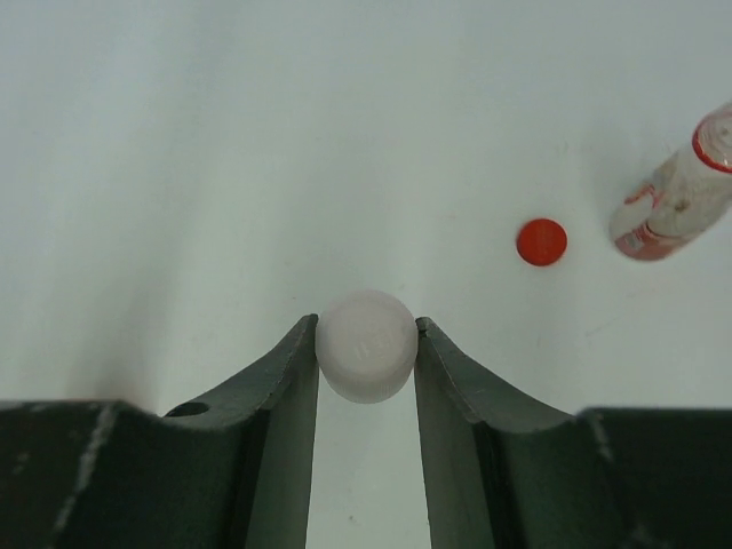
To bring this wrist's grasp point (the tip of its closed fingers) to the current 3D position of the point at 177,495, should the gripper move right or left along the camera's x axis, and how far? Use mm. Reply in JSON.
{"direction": "left", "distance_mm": 19}

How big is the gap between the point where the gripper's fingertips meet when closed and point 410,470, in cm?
23.4

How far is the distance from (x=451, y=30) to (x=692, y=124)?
0.242 metres

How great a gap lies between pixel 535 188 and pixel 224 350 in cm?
30.7

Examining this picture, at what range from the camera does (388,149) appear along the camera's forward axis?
0.424 metres

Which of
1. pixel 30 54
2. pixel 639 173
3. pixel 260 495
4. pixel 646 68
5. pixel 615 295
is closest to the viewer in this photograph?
pixel 260 495

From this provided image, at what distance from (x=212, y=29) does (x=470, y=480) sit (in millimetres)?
572

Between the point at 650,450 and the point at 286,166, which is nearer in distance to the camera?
the point at 650,450

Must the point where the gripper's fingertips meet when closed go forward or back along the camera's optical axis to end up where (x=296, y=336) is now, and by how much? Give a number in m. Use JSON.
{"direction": "back", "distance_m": 0.026}

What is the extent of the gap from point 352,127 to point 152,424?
1.402 feet

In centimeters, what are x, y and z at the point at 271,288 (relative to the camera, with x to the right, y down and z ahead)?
(-8.9, 1.0, 40.0)

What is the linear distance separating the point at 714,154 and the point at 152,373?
1.438ft

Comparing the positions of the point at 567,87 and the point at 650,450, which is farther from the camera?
the point at 567,87

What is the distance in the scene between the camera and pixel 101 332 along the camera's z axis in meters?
0.412

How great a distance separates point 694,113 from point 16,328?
658mm

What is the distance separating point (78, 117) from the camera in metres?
0.493

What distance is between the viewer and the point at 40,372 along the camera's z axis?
0.409m

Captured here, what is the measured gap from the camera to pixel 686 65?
40.6cm

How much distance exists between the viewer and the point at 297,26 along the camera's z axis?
48.6cm

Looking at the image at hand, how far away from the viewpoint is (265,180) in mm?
434

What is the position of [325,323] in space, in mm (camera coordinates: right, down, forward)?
(-14, 14, 139)

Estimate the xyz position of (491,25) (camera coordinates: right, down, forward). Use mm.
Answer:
(121, -255, 449)

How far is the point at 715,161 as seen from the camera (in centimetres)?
24.5

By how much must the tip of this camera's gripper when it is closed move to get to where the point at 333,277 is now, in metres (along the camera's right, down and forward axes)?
(-0.032, -0.017, 0.245)

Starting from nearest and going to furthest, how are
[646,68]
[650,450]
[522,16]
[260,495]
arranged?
[650,450] → [260,495] → [646,68] → [522,16]

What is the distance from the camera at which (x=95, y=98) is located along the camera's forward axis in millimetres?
498

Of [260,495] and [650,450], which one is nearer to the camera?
[650,450]
